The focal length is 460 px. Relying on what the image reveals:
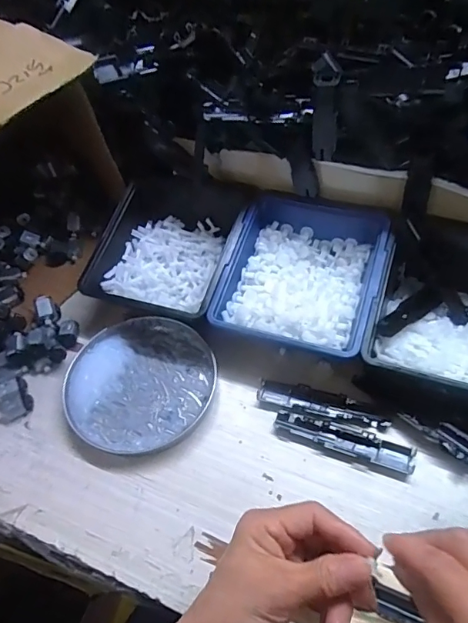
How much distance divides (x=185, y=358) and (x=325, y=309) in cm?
14.9

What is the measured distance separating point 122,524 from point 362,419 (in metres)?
0.23

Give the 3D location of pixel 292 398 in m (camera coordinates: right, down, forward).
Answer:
(0.055, 0.081, 0.434)

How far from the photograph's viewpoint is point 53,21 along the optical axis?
51.8cm

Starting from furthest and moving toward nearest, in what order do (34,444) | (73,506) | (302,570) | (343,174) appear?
(343,174) > (34,444) > (73,506) > (302,570)

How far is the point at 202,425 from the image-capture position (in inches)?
16.87

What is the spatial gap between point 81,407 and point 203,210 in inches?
9.98

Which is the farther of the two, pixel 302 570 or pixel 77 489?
pixel 77 489

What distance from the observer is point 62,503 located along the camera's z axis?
1.300 ft

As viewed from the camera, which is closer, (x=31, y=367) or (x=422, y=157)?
(x=422, y=157)

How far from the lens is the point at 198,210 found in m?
0.54

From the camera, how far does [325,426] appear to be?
1.362ft

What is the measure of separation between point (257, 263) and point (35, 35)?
30.5 cm

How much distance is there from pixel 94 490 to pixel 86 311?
0.20 meters

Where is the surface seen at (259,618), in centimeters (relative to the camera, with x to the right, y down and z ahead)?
(1.4, 16.1, 24.3)

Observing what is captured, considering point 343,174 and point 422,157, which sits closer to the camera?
point 422,157

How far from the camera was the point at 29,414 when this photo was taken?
0.45 metres

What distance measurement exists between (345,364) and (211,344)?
0.13 m

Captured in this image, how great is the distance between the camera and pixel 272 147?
0.46 metres

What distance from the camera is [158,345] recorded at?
48.6cm

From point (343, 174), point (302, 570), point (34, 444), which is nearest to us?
point (302, 570)

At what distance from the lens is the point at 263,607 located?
24.5 cm

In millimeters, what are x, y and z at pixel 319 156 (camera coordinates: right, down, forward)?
(83, -152, 454)
